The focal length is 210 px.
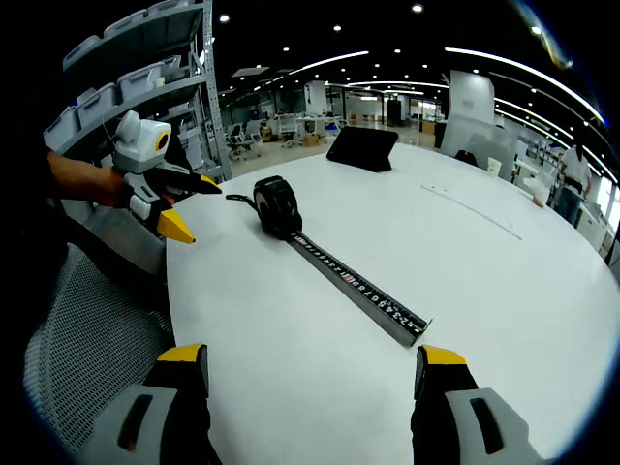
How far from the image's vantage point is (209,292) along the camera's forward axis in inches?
9.22

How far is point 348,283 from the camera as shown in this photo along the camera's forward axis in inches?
8.74

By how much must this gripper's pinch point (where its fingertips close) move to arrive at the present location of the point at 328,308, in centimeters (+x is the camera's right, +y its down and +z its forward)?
(1.3, 0.4, 8.5)

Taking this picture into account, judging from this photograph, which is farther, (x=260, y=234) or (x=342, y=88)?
(x=342, y=88)

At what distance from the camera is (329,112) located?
174.62 inches

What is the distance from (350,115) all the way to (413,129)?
177.6 cm

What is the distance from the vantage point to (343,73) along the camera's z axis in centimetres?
426.1

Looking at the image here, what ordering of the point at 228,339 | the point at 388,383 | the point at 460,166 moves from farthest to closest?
the point at 460,166
the point at 228,339
the point at 388,383

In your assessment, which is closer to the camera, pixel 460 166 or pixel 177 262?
pixel 177 262

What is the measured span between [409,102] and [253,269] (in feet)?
21.08

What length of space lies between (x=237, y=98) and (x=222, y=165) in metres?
5.32

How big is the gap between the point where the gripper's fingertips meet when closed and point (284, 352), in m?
0.07

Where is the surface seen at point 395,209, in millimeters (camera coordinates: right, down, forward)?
(159, -70, 366)

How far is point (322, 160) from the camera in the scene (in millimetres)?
658

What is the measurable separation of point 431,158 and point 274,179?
2.491 feet

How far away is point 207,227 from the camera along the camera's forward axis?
0.36 m

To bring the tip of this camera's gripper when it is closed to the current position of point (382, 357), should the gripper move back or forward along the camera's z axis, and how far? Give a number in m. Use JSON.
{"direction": "forward", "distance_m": 0.035}

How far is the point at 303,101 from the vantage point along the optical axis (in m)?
4.77

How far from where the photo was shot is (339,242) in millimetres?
298

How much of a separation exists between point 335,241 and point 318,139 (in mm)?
4301

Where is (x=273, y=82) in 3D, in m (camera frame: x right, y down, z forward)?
(-1.089, -4.607, 4.363)

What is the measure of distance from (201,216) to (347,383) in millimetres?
424

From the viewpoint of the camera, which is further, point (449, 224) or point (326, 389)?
point (449, 224)

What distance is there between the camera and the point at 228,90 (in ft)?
13.55

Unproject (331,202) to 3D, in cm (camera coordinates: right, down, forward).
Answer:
(3.8, -8.5, 39.8)

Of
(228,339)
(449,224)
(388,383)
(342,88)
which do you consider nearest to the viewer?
(388,383)

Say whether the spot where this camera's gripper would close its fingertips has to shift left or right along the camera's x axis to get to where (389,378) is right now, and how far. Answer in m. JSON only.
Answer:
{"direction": "right", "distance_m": 0.064}
